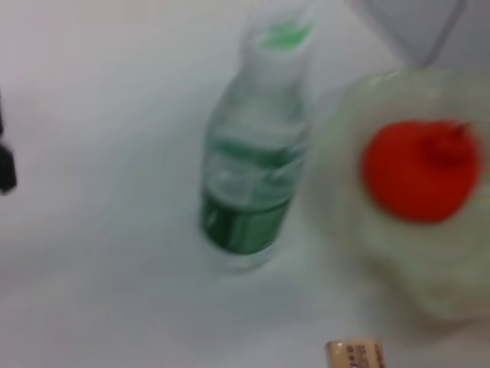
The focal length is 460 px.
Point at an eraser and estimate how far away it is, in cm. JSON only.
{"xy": [354, 353], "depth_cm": 30.8}
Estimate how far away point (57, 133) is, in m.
0.381
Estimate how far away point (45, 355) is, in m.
0.285
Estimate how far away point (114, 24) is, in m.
0.466
